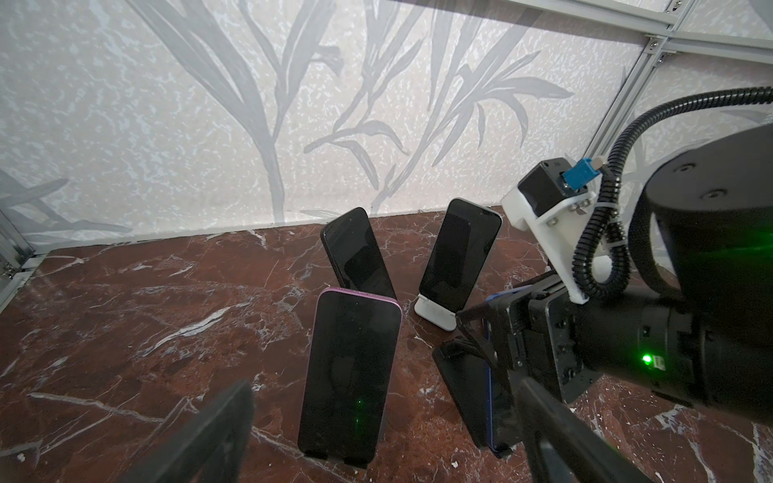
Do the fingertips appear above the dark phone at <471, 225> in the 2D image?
No.
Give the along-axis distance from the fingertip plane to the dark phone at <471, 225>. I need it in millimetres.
263 millimetres.
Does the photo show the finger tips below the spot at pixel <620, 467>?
No.
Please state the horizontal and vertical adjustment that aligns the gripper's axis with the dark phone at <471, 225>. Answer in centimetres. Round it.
Right 11 centimetres, then down 6 centimetres.
